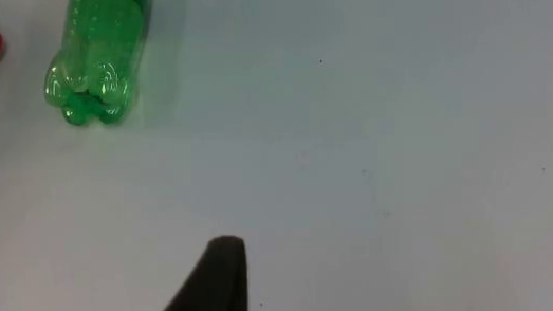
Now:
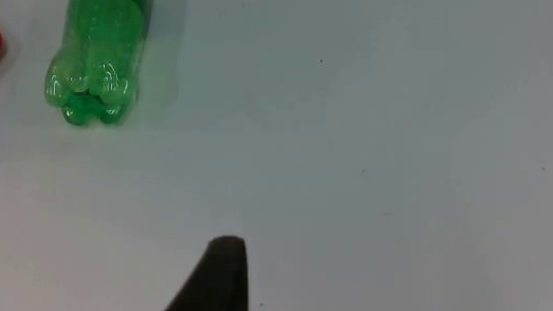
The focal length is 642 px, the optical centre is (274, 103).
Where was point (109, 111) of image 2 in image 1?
[109, 111]
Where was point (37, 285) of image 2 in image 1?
[37, 284]
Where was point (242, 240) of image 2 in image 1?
[241, 240]
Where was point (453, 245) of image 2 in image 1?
[452, 245]
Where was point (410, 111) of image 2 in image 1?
[410, 111]
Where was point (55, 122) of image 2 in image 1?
[55, 121]
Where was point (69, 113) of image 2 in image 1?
[69, 113]
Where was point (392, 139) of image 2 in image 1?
[392, 139]
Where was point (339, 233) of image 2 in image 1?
[339, 233]
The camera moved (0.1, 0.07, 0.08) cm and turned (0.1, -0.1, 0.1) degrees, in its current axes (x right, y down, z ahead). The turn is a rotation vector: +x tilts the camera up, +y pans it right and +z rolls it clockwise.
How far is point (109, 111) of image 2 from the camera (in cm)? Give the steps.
In image 1: (109, 111)
Lens distortion: small
Corrected for the turn = (109, 111) rotated by (-0.1, 0.1, -0.1) degrees = (110, 112)
Disparity in x = 110 − 109 = 1 px, too small to triangulate
Depth by eye ≈ 47.8 cm
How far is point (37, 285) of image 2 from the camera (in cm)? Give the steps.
In image 1: (37, 284)
Lens distortion: small
Corrected for the turn = (37, 284) rotated by (-0.1, 0.1, -0.1) degrees = (38, 286)
Disparity in x = 38 − 37 = 1 px, too small to triangulate
Depth by eye ≈ 41.4 cm
